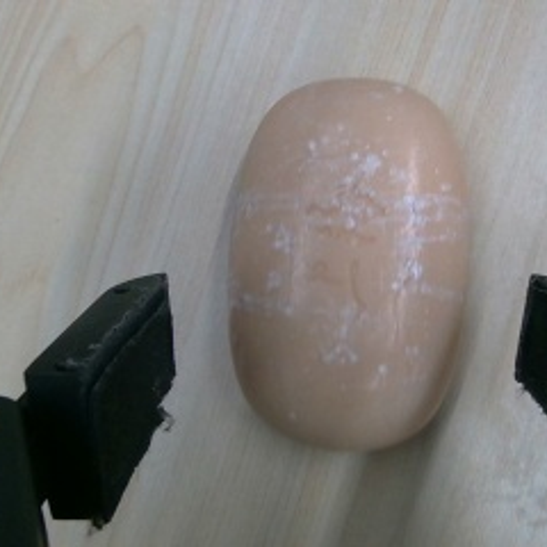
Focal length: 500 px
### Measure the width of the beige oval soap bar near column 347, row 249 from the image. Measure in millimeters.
55 millimeters

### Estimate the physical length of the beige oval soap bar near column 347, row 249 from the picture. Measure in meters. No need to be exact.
0.09 meters

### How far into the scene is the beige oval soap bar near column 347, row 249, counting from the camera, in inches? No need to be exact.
4 inches

